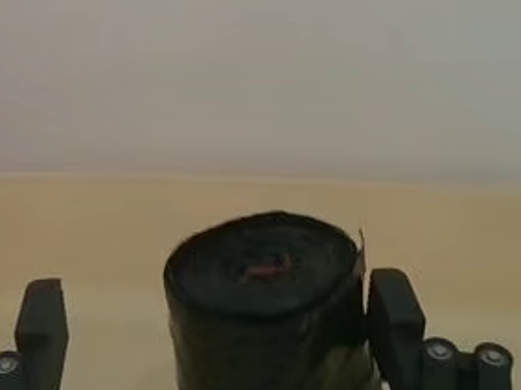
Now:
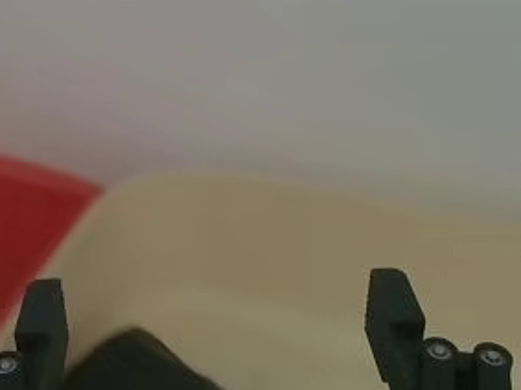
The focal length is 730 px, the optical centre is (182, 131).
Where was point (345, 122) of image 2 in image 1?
[140, 115]
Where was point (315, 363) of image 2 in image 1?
[139, 341]
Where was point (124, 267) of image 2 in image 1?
out of view
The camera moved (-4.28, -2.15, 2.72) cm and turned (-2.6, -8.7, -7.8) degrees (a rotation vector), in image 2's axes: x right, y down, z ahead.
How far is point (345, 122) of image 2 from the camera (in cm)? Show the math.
Match in image 1: (140, 115)
Lens distortion: small
Corrected for the turn = (140, 115) rotated by (2.6, 8.7, 7.8) degrees = (256, 84)
Disparity in x = 256 − 345 = -89 px
Pixels from centre = 256 − 182 = 74 px
Depth = (focal length × move right − pixels from centre × move ahead) / disparity = (730 × (-4.28) − 74 × 2.72) / (-89) = (-3124.4 − 201.28) / (-89) = -3325.68 / (-89) = 37.4 cm
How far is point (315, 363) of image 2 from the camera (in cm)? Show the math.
Match in image 1: (139, 341)
Lens distortion: small
Corrected for the turn = (139, 341) rotated by (2.6, 8.7, 7.8) degrees = (224, 305)
Disparity in x = 224 − 315 = -91 px
Pixels from centre = 224 − 182 = 42 px
Depth = (focal length × move right − pixels from centre × move ahead) / disparity = (730 × (-4.28) − 42 × 2.72) / (-91) = (-3124.4 − 114.24) / (-91) = -3238.64 / (-91) = 35.6 cm
